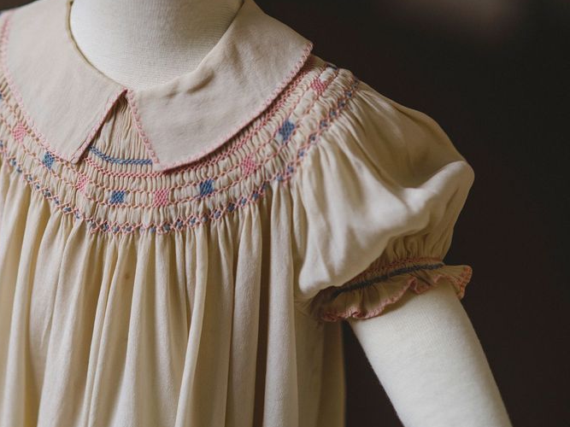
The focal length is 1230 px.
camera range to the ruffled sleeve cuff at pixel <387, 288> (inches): 22
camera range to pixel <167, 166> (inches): 22
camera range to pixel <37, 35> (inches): 24
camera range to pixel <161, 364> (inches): 23
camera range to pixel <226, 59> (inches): 22
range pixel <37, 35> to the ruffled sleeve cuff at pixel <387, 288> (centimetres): 21
